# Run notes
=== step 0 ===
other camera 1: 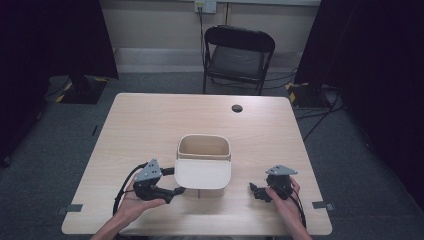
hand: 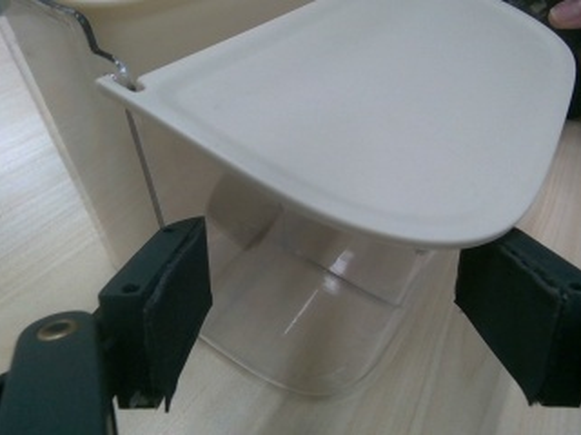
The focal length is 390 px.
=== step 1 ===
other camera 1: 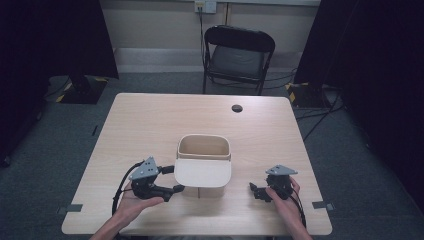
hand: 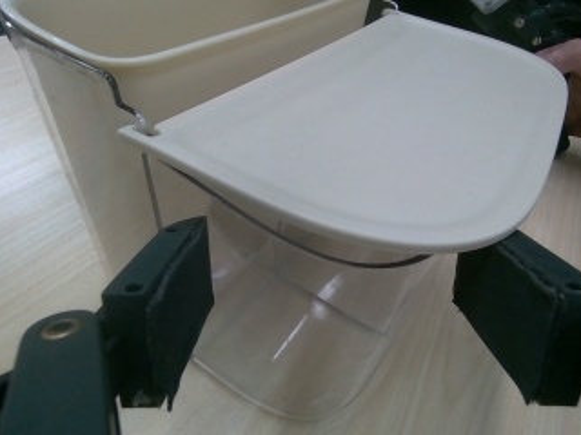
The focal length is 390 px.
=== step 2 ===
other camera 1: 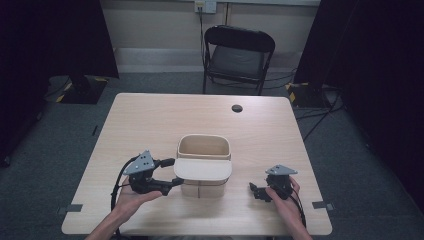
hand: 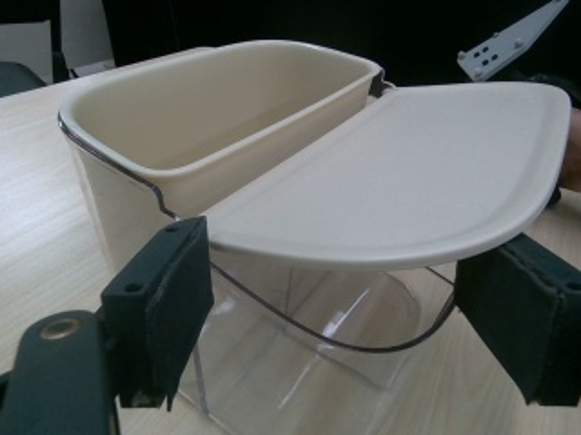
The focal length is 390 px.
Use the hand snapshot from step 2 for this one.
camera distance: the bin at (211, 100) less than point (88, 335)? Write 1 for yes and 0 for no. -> 0
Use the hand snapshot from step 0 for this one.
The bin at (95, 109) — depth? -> ~10.3 centimeters
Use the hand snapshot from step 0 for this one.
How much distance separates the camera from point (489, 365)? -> ~17.6 centimeters
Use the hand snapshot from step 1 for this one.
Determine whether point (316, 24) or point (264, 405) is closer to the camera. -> point (316, 24)
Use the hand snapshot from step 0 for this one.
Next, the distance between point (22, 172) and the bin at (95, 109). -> ~18.2 centimeters
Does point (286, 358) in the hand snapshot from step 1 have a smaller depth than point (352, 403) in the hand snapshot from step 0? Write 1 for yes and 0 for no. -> 0
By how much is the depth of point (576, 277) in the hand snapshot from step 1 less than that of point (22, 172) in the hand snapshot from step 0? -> 17.5 centimeters
